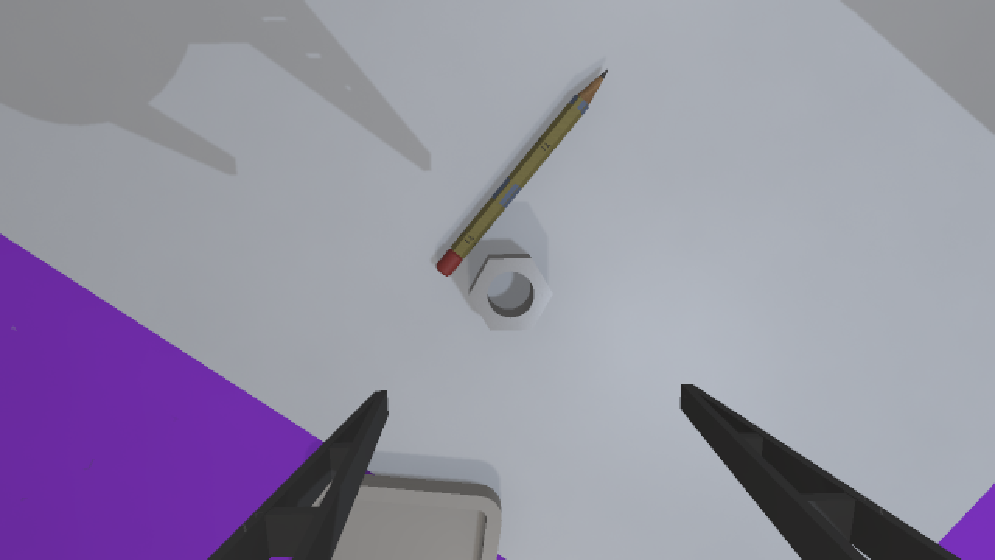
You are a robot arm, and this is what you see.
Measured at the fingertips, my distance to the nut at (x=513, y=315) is 116 mm.
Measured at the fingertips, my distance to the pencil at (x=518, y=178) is 131 mm.
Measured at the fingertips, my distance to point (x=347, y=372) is 153 mm.
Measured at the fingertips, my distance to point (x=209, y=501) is 224 mm.
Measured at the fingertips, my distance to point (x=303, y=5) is 197 mm.
